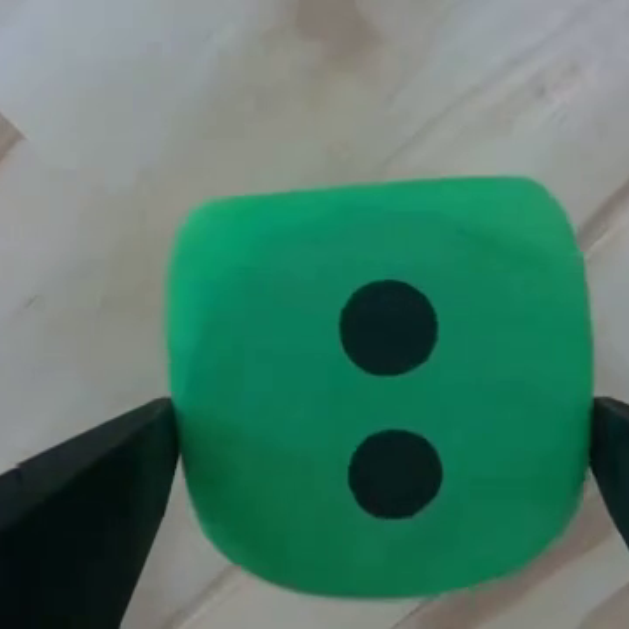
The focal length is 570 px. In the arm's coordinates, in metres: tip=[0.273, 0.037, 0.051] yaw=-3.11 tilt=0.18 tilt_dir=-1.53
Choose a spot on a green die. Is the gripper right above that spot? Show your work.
Green die: pixel (381, 334)
Where the gripper would land: (385, 418)
Gap right in the image: about -0.001 m
Gap up in the image: about 0.018 m
Image right, in the arm's axes = (cos(yaw), sin(yaw)) = (cos(-3.11), sin(-3.11)) = (-1.000, -0.032)
Image up, in the arm's axes = (-sin(yaw), cos(yaw)) = (0.032, -1.000)
Move = gap right * image right + gap up * image up = -0.001 * (-1.000, -0.032) + 0.018 * (0.032, -1.000) = (0.002, -0.018) m
New position = tip + move = (0.273, 0.037) + (0.002, -0.018) = (0.275, 0.019) m
Distance to move = sqrt(0.002^2 + (-0.018)^2) = 0.018 m
Lined up (within 0.02 m)? 0.018 < 0.02, so yes
